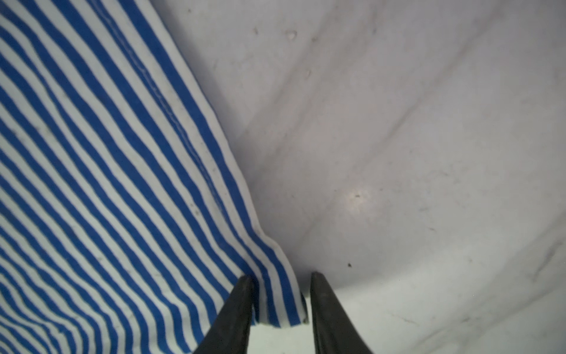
depth reading for the spot at pixel 99,205 - 8.7 cm.
depth to the spot at pixel 404,195 - 8.3 cm.
depth to the spot at pixel 423,32 - 6.7 cm.
